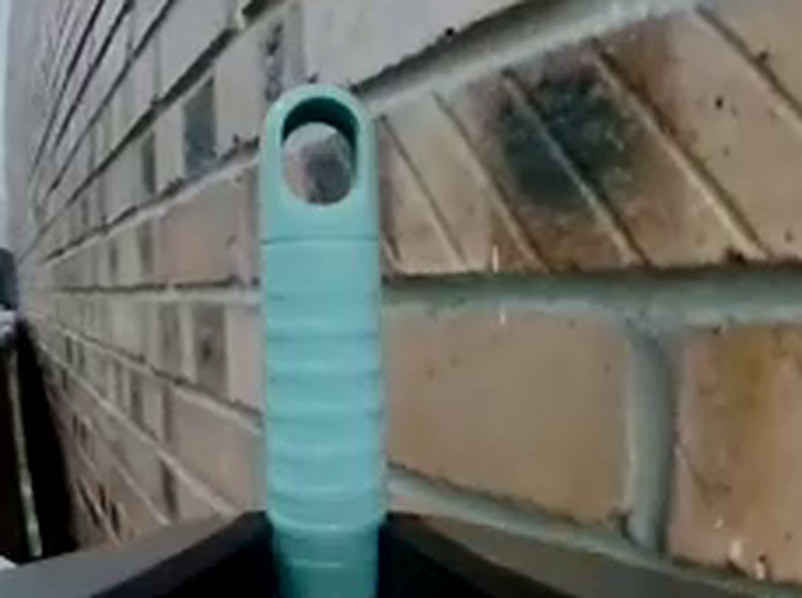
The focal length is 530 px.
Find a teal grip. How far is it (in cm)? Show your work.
Position in the image: (316, 250)
Endpoints: (262, 351), (378, 348)
Size in pixels = √((378 − 262)² + (351 − 348)²) = 116 px
Physical size ≈ 2.3 cm
Distance from the camera = focal length × physical size / size in pixels = 530 × 2.3 / 116 = 10.5 cm
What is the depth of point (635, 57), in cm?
9.4
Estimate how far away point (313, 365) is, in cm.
10.3
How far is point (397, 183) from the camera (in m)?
0.154
